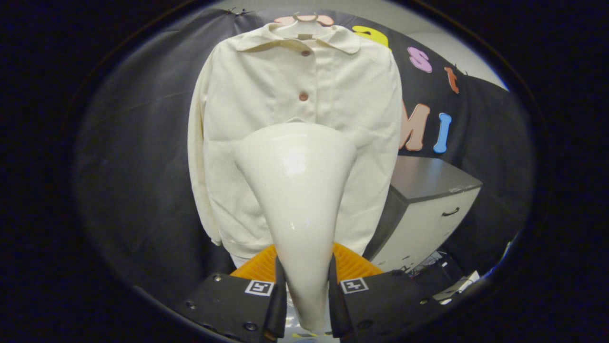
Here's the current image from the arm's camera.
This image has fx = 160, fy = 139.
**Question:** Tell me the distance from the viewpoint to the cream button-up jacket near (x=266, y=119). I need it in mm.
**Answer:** 235

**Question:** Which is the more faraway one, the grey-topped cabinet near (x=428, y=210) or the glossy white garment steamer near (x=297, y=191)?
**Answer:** grey-topped cabinet

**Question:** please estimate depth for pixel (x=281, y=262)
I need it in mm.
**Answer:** 93

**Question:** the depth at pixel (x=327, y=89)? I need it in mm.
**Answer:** 219

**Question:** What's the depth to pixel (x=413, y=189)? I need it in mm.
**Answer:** 303

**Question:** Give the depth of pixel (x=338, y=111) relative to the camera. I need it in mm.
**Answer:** 234

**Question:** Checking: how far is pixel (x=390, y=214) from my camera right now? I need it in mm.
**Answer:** 305

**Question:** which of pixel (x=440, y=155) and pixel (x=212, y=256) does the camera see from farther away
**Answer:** pixel (x=440, y=155)

